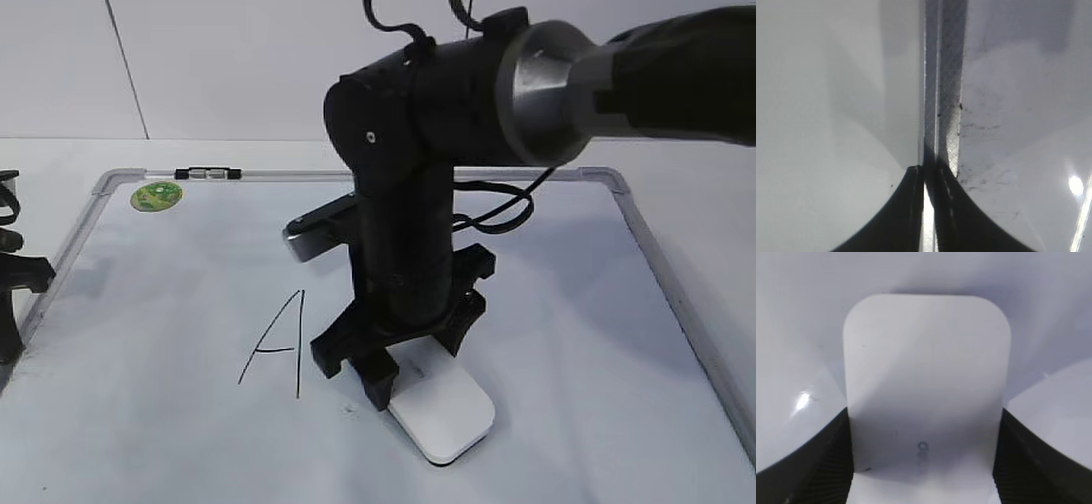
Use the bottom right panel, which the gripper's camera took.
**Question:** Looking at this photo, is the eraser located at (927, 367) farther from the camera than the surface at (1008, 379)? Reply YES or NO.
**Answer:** NO

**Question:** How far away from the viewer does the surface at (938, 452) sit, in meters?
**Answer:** About 0.106 meters.

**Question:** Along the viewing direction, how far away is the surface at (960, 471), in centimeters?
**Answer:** About 10.8 centimeters from the camera.

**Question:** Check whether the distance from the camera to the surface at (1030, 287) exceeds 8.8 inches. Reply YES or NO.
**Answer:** NO

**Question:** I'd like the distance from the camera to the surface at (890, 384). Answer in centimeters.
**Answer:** Maybe 9.9 centimeters.

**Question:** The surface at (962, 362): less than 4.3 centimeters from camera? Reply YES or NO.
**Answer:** NO

